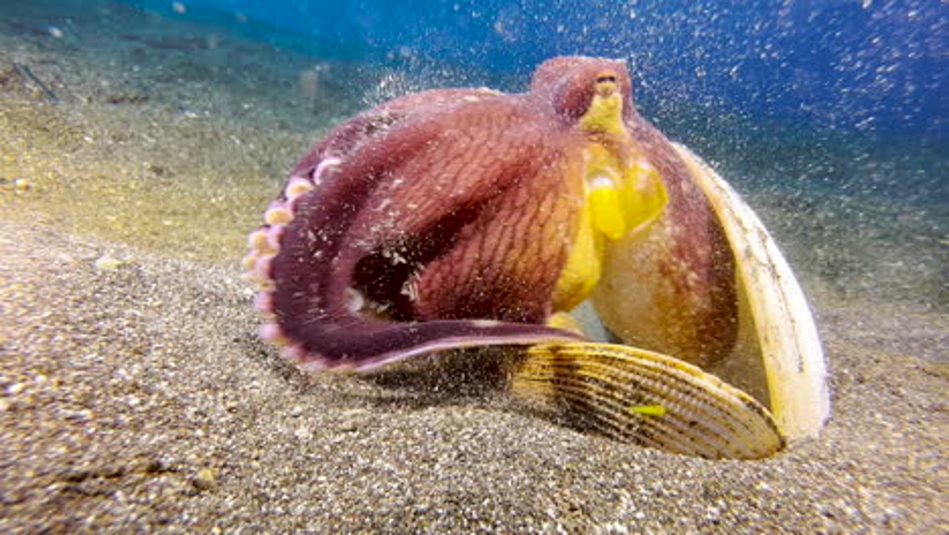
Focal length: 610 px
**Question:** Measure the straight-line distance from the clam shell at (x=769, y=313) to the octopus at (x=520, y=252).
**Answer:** 60 mm

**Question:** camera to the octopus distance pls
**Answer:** 127 mm

